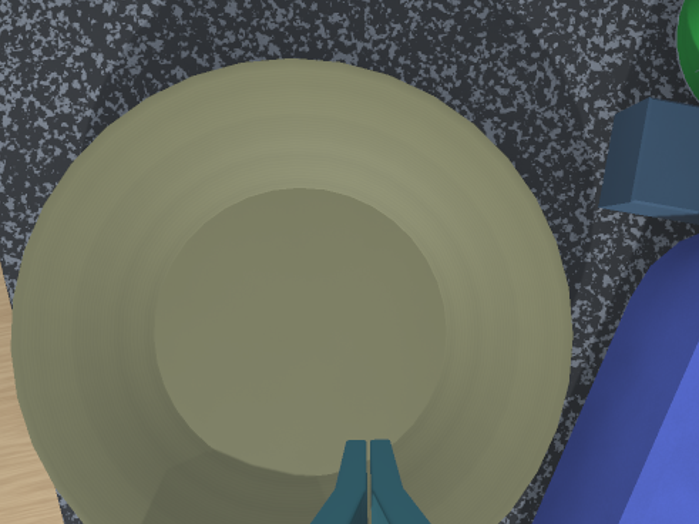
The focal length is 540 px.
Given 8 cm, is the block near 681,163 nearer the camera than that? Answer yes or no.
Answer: No
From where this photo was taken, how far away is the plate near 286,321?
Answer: About 20.5 cm
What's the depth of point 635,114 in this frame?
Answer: About 19.0 cm
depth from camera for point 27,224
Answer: About 20.8 cm
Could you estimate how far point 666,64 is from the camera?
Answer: About 20.7 cm
